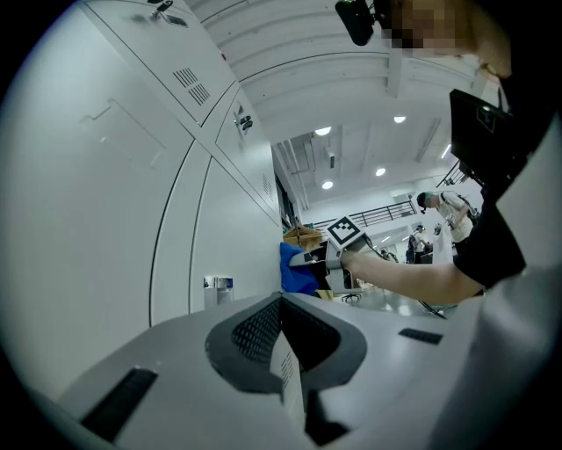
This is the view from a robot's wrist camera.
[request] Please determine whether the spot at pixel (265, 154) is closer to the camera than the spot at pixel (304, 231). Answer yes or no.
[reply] yes
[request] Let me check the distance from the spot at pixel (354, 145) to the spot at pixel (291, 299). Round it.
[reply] About 211 in, straight-line.
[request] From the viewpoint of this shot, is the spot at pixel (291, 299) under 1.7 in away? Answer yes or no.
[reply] no
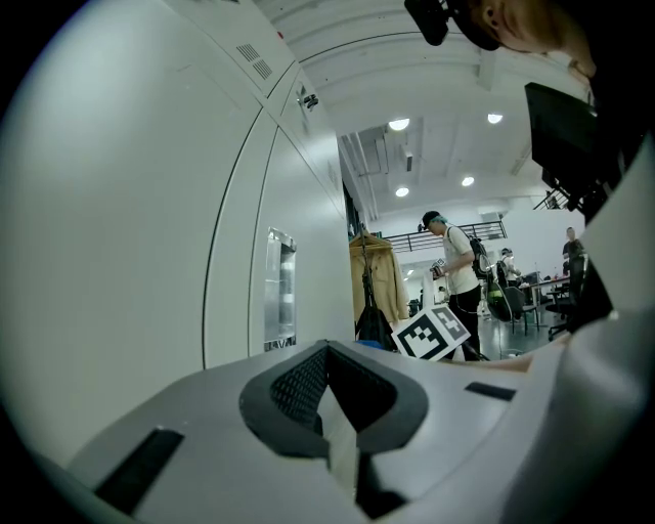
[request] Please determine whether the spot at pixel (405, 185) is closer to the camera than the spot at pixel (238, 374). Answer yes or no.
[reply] no
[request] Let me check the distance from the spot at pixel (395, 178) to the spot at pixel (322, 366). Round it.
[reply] About 220 in, straight-line.
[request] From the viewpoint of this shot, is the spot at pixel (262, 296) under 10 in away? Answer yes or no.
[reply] yes
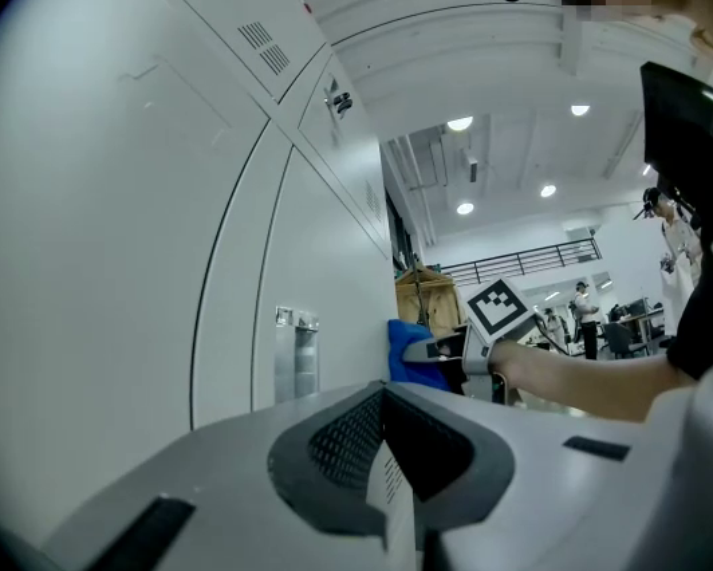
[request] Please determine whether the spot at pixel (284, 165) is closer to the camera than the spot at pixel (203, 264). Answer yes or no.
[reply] no
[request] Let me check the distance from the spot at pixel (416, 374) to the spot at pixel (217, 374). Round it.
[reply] About 10 in, straight-line.
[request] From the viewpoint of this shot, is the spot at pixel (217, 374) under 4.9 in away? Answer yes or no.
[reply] yes
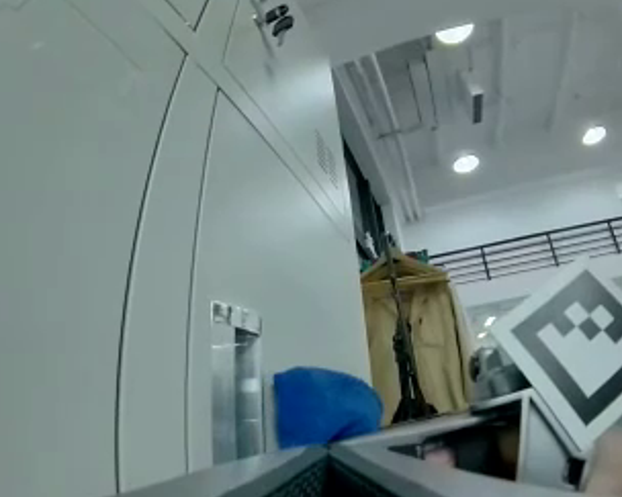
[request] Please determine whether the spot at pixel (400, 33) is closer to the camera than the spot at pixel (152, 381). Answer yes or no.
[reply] no
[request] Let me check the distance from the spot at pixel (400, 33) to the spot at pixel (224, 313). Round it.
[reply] About 65 in, straight-line.
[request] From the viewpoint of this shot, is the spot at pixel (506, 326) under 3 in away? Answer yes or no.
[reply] no
